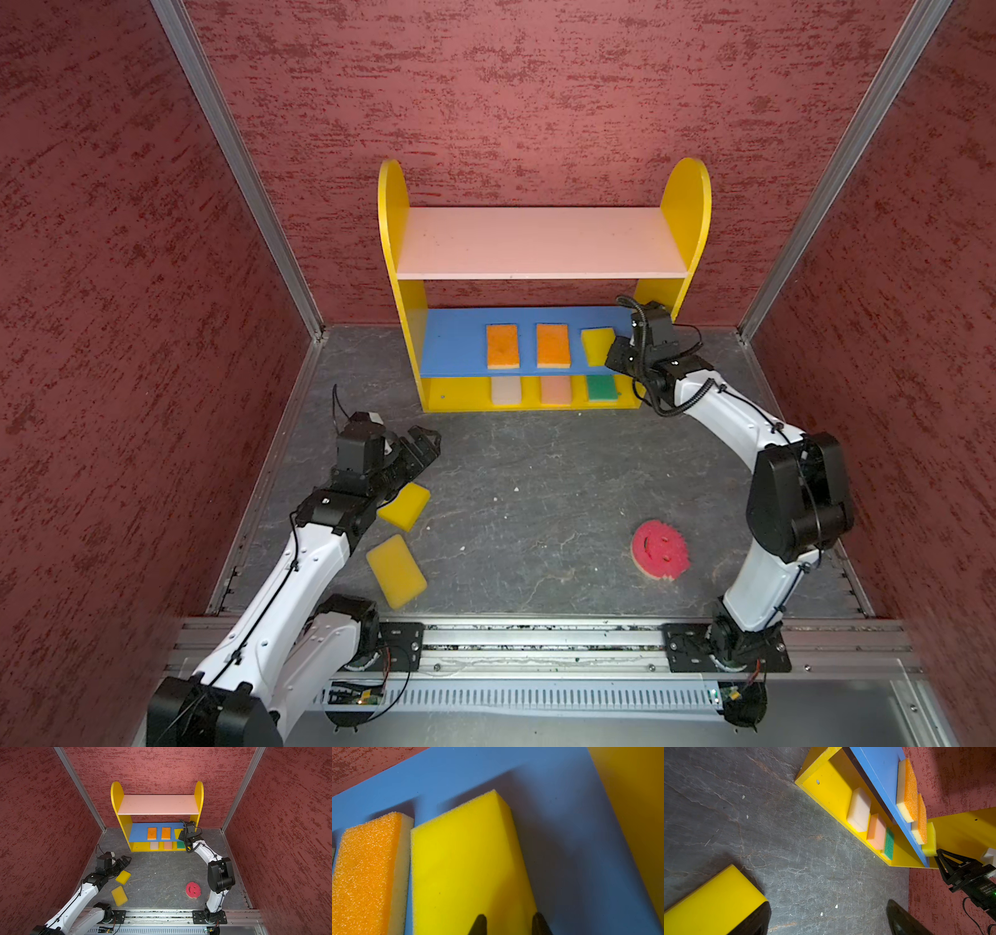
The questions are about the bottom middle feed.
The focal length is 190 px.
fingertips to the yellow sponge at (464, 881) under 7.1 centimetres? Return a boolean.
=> True
